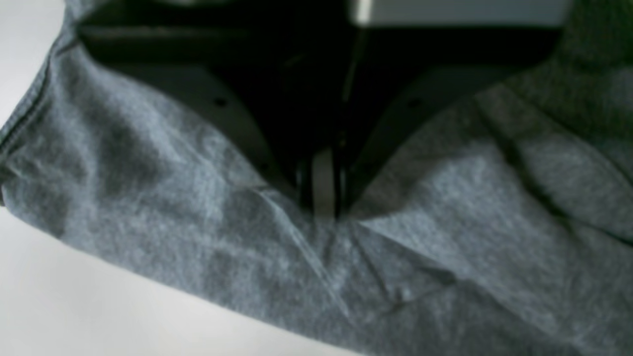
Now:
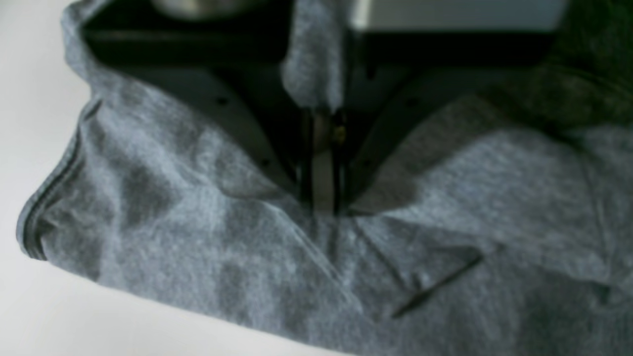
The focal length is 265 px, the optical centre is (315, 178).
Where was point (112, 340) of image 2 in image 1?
[83, 301]
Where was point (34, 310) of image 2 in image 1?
out of view
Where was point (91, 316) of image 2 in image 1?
[59, 275]
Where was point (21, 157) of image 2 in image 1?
out of view
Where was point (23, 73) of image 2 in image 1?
out of view
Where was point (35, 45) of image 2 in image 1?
out of view
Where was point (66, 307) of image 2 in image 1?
[30, 262]
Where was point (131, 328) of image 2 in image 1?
[106, 292]
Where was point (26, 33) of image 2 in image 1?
out of view
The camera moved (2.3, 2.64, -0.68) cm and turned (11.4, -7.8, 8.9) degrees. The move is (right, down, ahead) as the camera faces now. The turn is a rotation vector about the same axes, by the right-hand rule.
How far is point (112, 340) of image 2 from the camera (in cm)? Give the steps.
Match in image 1: (83, 301)
Lens distortion: small
With the camera's turn undone = (83, 301) rotated by (-11.4, 7.8, -8.9) degrees = (141, 389)
Parallax in y = 389 - 340 = 49 px
Pixels from centre = 389 - 178 = 211 px
Depth = (focal length × move down - pixels from centre × move ahead) / parallax = (265 × 2.64 - 211 × (-0.68)) / 49 = (699.6 - (-143.48)) / 49 = 843.08 / 49 = 17.2 cm
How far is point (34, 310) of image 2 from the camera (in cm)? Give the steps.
Match in image 1: out of view, so can't triangulate
Depth ≈ 18.9 cm
